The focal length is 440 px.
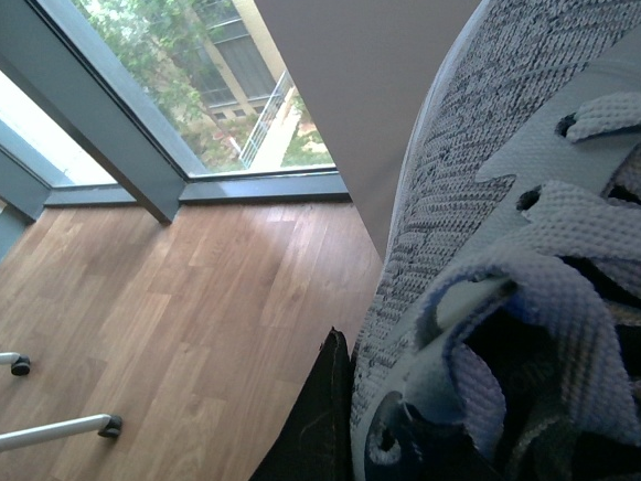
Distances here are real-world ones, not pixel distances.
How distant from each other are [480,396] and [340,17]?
1.477 feet

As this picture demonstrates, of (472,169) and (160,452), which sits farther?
(160,452)

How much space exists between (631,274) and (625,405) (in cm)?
1.9

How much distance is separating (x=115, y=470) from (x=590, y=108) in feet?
3.858

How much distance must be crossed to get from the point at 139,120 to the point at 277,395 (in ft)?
2.936

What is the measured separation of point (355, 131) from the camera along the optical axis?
57.0 centimetres

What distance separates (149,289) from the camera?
4.318 ft

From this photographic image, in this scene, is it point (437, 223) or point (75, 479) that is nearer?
point (437, 223)

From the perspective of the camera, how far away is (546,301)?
0.200ft

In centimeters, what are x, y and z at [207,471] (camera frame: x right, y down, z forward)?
(-23.5, 48.2, 89.7)

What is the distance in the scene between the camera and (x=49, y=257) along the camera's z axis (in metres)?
1.659

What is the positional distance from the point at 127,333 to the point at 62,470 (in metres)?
0.363

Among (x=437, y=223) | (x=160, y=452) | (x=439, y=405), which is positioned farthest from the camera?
(x=160, y=452)

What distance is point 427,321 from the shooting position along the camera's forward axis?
67 mm

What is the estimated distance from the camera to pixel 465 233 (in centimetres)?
8.0

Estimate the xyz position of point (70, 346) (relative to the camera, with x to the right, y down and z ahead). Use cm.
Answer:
(-75.3, 32.0, 129.3)

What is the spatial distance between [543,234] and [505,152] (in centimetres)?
2.4

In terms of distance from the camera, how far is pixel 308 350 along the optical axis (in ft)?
3.218

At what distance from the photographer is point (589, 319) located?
61 millimetres

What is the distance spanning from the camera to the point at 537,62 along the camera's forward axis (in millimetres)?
88

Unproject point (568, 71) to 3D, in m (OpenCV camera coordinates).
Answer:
(0.046, -0.032, 0.083)

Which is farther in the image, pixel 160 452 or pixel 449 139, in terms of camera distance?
pixel 160 452

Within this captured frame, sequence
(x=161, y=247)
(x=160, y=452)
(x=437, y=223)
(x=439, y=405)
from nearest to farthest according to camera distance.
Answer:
(x=439, y=405) → (x=437, y=223) → (x=160, y=452) → (x=161, y=247)
